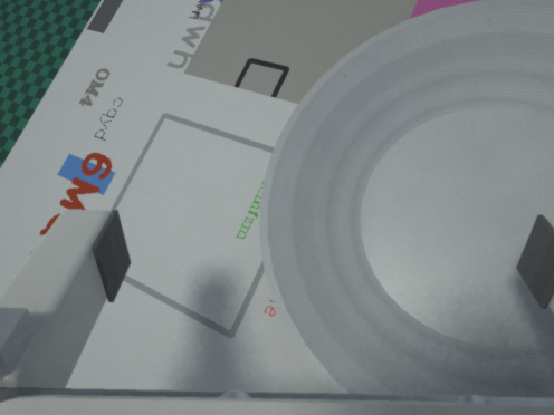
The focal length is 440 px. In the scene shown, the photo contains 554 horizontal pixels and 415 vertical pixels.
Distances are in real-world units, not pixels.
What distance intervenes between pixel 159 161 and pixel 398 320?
0.12 meters

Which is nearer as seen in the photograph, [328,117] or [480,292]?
[480,292]

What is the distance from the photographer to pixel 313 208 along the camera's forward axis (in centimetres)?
15.4

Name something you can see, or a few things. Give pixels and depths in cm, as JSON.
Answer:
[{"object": "plate", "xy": [424, 205], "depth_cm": 15.2}]

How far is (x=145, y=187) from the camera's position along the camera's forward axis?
19.5 cm

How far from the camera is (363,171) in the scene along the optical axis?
0.16m

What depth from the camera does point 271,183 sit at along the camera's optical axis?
0.500ft

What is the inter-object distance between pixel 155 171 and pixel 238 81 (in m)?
0.06

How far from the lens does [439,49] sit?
156mm

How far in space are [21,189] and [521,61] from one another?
8.83 inches

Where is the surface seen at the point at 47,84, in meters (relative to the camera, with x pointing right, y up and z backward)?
(-0.656, 0.353, -1.255)

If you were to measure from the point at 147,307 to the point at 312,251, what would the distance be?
0.242 ft

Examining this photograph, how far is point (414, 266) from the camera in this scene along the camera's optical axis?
14.6 cm

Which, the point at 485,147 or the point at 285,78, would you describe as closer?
the point at 485,147

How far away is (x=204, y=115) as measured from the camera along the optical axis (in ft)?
0.65

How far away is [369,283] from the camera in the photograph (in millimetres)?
147

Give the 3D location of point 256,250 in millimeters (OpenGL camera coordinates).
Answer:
(-8, -17, -170)

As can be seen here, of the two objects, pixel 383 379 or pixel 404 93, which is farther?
pixel 404 93
